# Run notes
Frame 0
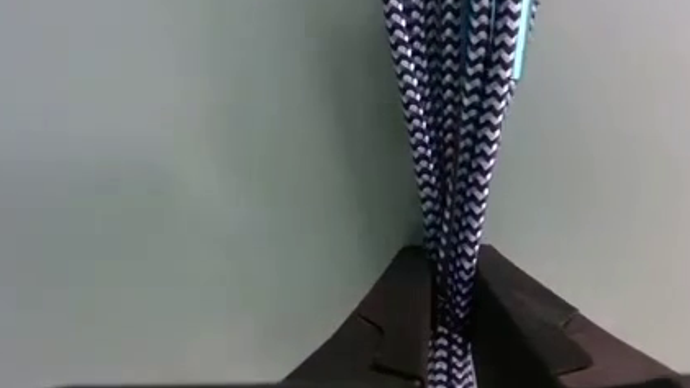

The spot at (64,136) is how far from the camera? 0.104 m
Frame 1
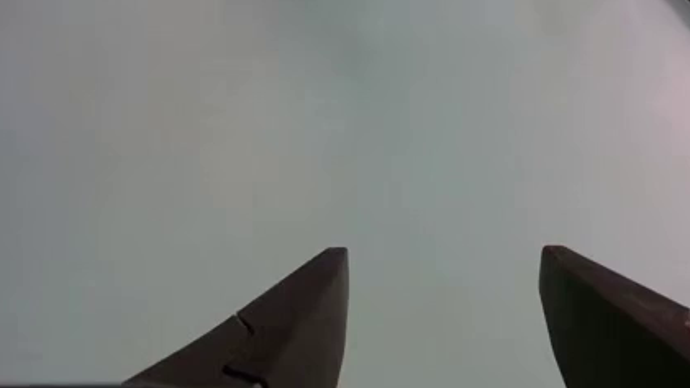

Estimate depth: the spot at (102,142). 0.333 m
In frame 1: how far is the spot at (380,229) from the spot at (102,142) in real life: 0.176 m
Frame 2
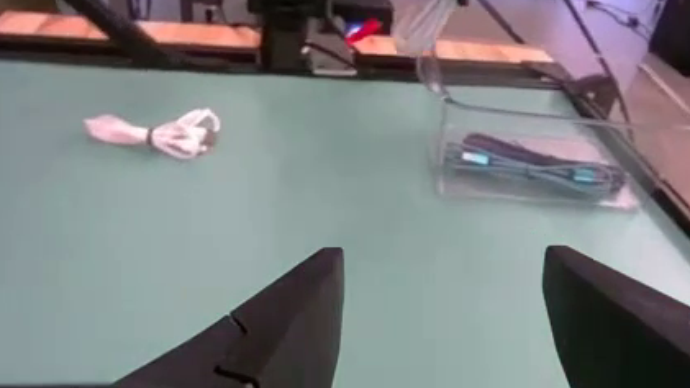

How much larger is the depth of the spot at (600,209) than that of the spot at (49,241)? 0.073 m
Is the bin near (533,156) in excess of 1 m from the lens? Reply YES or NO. NO
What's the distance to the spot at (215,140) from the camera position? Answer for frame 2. 0.518 m
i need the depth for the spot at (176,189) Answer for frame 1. 0.310 m
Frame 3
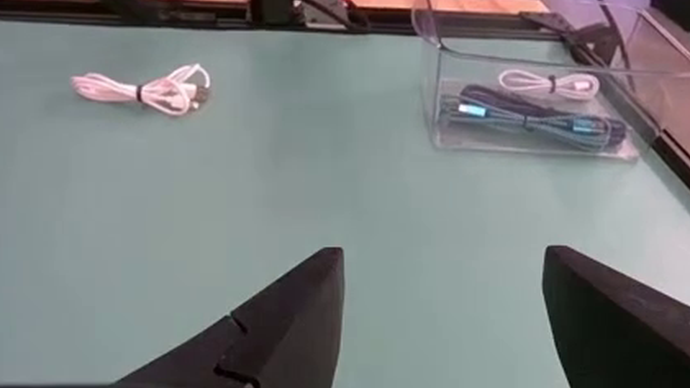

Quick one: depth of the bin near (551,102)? 0.437 m
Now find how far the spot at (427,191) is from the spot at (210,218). 0.164 m
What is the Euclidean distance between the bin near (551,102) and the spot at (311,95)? 0.224 m
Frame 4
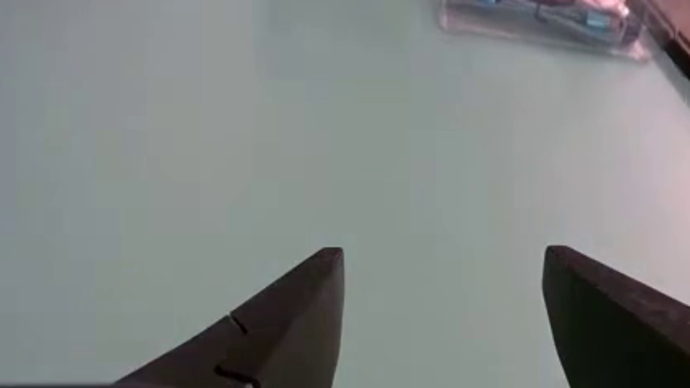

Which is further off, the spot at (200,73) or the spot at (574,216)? the spot at (200,73)
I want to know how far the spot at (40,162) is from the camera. 0.301 m
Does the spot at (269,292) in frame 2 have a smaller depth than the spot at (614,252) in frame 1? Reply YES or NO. YES
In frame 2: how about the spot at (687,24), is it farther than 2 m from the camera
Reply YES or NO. YES
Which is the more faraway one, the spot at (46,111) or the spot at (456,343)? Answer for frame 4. the spot at (46,111)
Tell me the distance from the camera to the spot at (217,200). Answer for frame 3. 0.402 m
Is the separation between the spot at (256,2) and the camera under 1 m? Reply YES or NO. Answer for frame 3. YES
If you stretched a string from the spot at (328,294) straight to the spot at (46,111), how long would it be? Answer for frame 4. 0.297 m
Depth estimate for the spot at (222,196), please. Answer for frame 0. 0.109 m
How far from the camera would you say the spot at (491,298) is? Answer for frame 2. 0.379 m
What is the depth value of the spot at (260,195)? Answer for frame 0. 0.109 m
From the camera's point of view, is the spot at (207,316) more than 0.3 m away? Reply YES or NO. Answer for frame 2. YES
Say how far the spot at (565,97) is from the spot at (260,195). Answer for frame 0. 0.067 m
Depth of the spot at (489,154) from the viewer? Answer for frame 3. 0.462 m
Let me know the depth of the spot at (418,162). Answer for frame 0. 0.092 m
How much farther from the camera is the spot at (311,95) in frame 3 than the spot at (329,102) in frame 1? 0.174 m
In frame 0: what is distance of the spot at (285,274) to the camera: 0.113 m
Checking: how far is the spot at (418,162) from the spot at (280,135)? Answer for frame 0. 0.030 m
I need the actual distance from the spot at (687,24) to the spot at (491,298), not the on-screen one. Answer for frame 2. 3.199 m
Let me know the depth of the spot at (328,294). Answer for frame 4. 0.090 m
